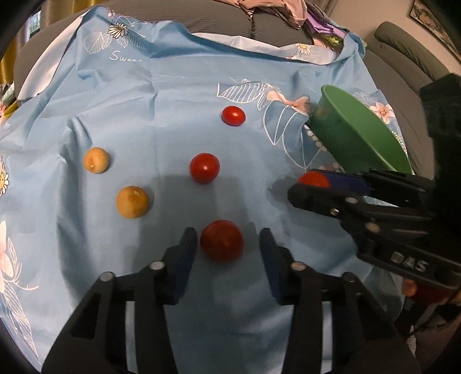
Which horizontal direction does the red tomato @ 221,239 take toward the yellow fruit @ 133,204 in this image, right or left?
left
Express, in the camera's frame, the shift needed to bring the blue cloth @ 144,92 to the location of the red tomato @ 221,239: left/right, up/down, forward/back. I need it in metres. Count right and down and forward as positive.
(0.097, 0.149, -0.056)
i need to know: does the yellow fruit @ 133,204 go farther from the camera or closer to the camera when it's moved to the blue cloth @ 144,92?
farther
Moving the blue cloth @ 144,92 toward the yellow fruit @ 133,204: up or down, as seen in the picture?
down
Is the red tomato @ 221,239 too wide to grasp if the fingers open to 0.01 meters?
Yes.
